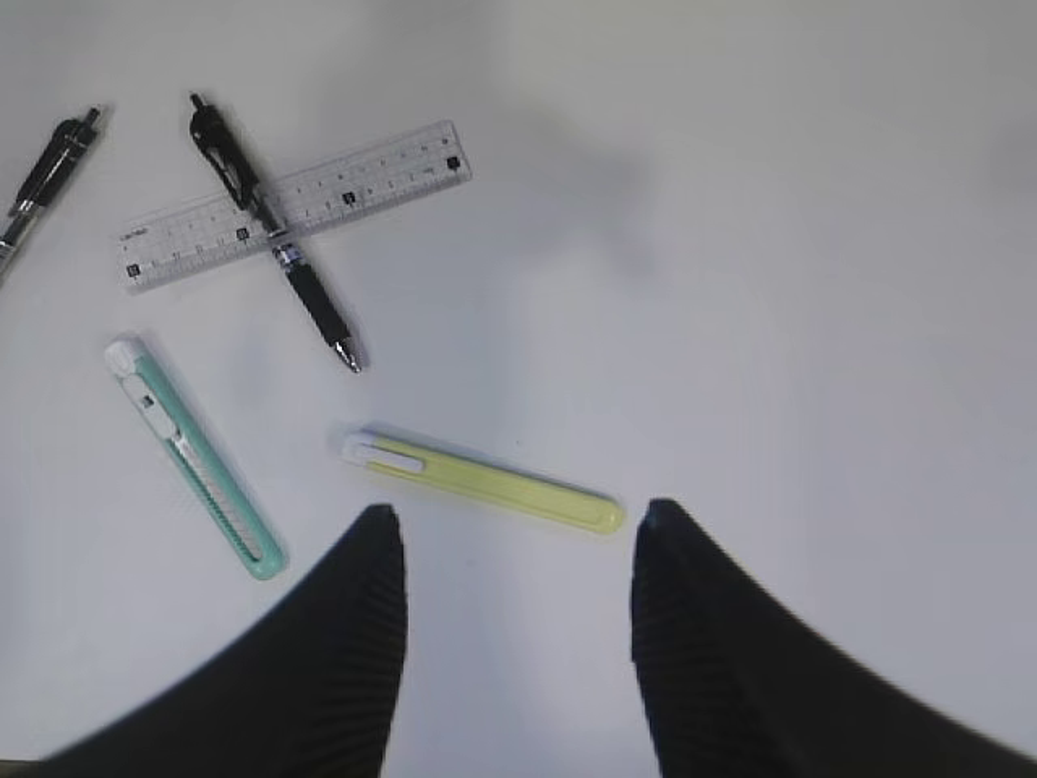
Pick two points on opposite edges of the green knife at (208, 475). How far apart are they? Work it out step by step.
Real size ~ 12.7 cm
Endpoints: (118, 340), (273, 574)
Size in the image = sqrt((273 - 118)**2 + (574 - 340)**2) = 281 px
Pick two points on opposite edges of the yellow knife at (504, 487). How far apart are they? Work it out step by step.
Real size ~ 12.8 cm
Endpoints: (344, 444), (621, 520)
Size in the image = sqrt((621 - 344)**2 + (520 - 444)**2) = 287 px
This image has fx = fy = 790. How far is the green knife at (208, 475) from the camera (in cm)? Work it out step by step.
Depth = focal length * real size / size in the image = 790 * 12.7 / 281 = 35.7 cm
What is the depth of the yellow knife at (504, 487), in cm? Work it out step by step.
Depth = focal length * real size / size in the image = 790 * 12.8 / 287 = 35.2 cm
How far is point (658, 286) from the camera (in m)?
0.357
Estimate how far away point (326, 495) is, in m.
0.368
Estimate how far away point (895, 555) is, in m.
0.350
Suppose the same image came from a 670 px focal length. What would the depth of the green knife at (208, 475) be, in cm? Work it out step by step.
Depth = focal length * real size / size in the image = 670 * 12.7 / 281 = 30.3 cm
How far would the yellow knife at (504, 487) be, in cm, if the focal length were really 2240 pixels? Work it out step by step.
Depth = focal length * real size / size in the image = 2240 * 12.8 / 287 = 99.9 cm
